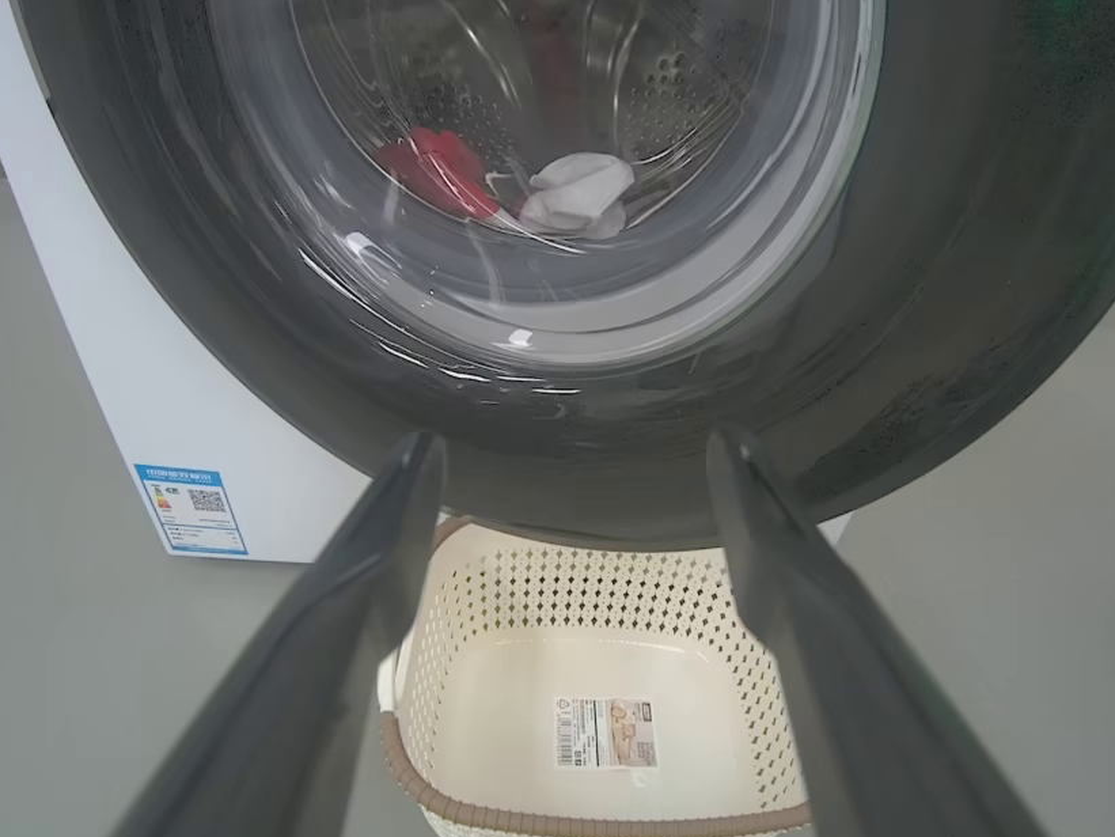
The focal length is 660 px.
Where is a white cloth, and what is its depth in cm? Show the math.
Position in the image: (577, 193)
Opposite edges: (571, 235), (580, 152)
Apparent size = sqrt((580 - 571)^2 + (235 - 152)^2) = 83 px
Real size ≈ 6.3 cm
Depth = focal length * real size / apparent size = 660 * 6.3 / 83 = 50.1 cm
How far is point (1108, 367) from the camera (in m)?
1.100
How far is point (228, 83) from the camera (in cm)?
35.9
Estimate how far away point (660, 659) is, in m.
0.600
